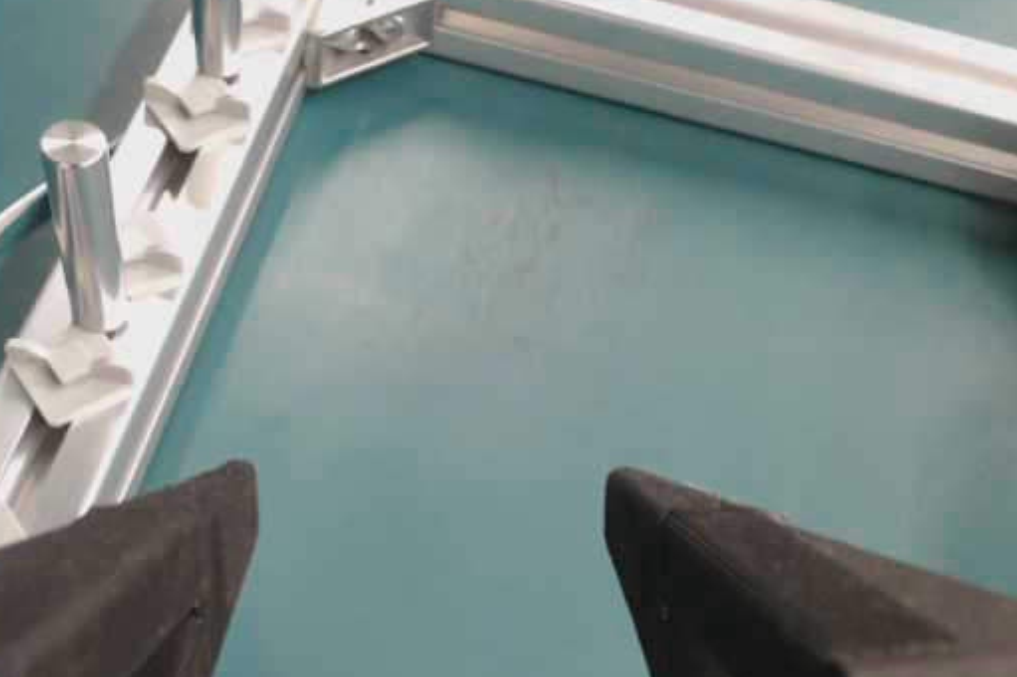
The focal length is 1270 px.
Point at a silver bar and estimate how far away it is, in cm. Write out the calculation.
Pixel: (74, 148)
Endpoints: (53, 230), (117, 223)
Span in the image = sqrt((117 - 53)**2 + (230 - 223)**2) = 64 px
Physical span ~ 1.2 cm
Depth = focal length * physical span / span in the image = 1270 * 1.2 / 64 = 23.8 cm
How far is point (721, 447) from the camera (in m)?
0.312
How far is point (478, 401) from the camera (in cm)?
31.1
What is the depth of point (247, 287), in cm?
32.2
